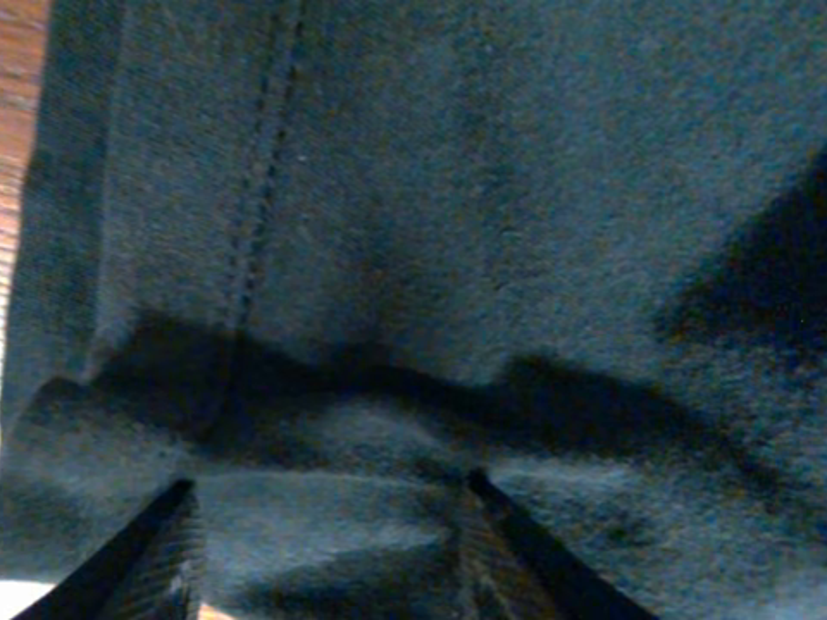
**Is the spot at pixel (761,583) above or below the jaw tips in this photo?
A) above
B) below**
B

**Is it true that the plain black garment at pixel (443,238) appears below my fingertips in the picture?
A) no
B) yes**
A

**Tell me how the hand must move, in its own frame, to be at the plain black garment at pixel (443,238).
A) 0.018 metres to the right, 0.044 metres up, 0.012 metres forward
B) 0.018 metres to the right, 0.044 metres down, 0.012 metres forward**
A

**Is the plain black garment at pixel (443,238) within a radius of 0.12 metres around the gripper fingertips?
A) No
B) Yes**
B

